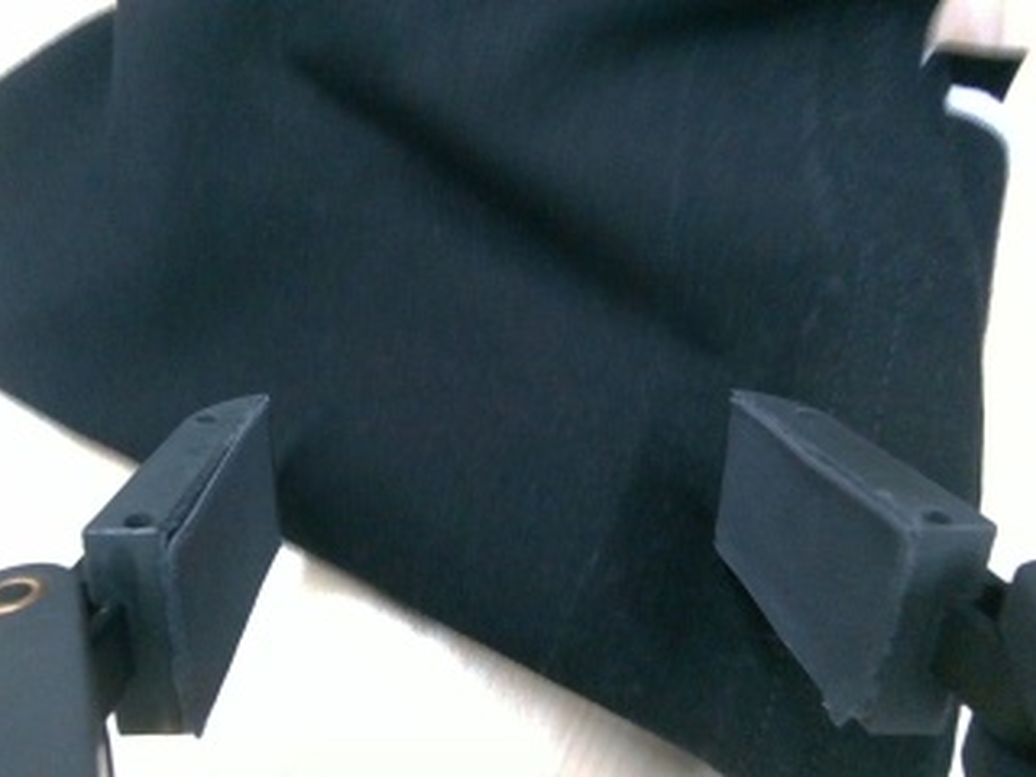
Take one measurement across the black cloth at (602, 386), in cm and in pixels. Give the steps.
Real span ≈ 18.1 cm
Edge pixels: (1, 386), (979, 386)
Span in pixels = 979 - 1 = 978 px
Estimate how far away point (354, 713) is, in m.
0.12
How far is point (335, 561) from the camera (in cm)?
11.8
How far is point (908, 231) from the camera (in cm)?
14.6
